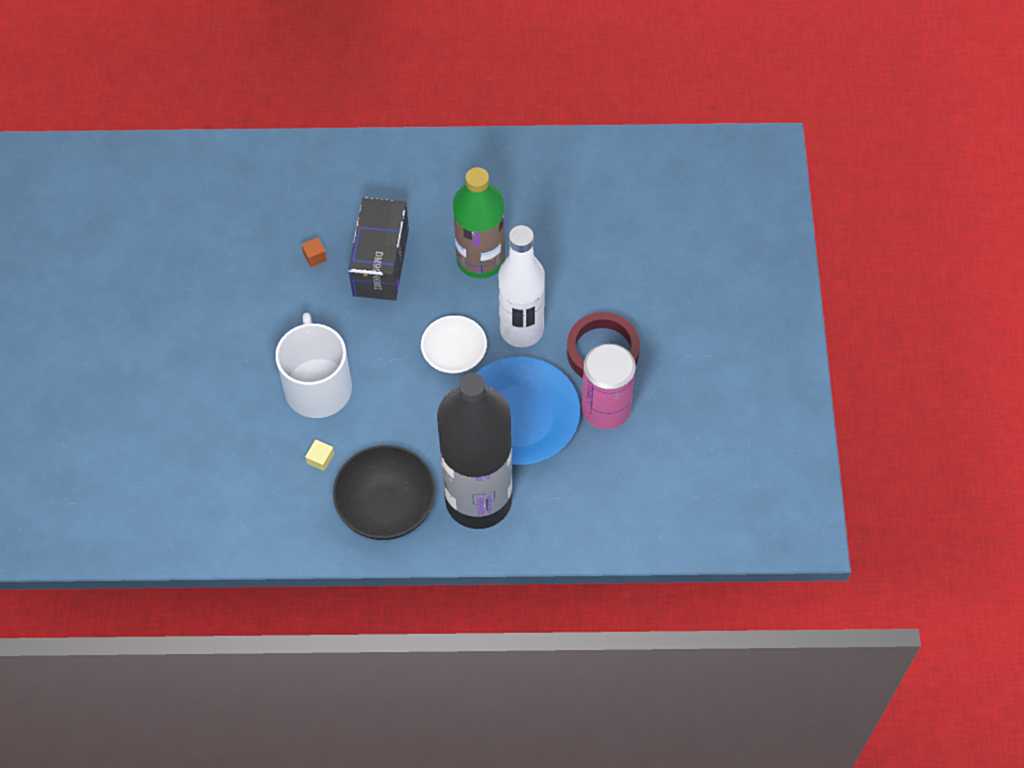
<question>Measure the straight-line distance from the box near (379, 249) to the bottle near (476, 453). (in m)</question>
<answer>0.4</answer>
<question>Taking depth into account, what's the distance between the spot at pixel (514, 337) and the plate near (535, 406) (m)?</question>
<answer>0.1</answer>
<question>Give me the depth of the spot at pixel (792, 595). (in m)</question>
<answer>3.0</answer>
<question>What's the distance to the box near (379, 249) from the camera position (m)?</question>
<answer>2.4</answer>
